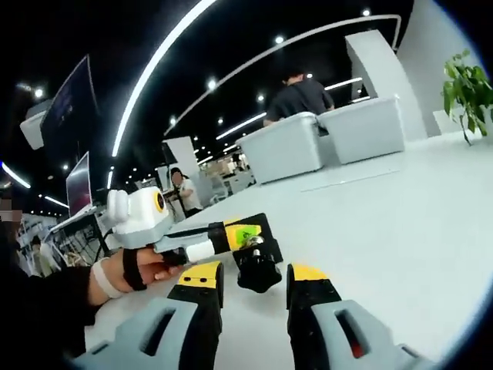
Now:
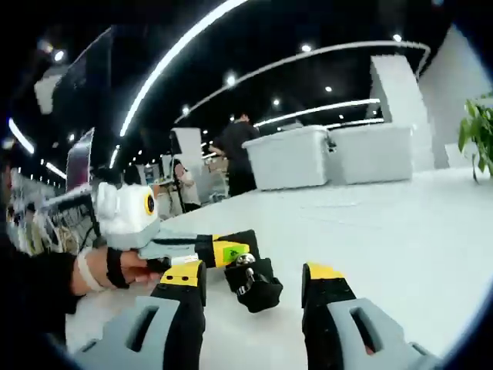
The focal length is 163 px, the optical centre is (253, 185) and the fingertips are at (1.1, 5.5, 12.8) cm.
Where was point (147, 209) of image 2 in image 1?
[158, 206]
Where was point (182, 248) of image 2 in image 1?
[195, 237]
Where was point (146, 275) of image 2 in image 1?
[164, 271]
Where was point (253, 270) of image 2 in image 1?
[259, 252]
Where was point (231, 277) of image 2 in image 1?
[240, 258]
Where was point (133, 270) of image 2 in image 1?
[150, 267]
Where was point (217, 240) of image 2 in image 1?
[229, 225]
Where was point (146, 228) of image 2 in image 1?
[159, 224]
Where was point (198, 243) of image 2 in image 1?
[210, 230]
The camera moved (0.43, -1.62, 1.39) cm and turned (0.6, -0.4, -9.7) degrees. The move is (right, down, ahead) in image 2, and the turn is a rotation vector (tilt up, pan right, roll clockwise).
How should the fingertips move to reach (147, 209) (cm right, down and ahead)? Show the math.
Same point in image 1: (158, 206)
Lens distortion: too large to triangulate
Depth by eye ≈ 16.3 cm
Right of the camera ≈ -12.7 cm
Down from the camera ≈ 2.8 cm
From the fingertips = (right, down, depth) - fingertips = (-12.7, 2.8, 16.3) - (1.1, 5.5, 12.8) = (-13.8, -2.7, 3.5) cm
Between the fingers? no
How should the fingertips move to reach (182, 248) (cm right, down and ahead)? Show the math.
Same point in image 1: (195, 237)
Lens distortion: too large to triangulate
Depth by eye ≈ 16.7 cm
Right of the camera ≈ -8.4 cm
Down from the camera ≈ 7.4 cm
From the fingertips = (right, down, depth) - fingertips = (-8.4, 7.4, 16.7) - (1.1, 5.5, 12.8) = (-9.5, 1.9, 3.9) cm
Between the fingers? no
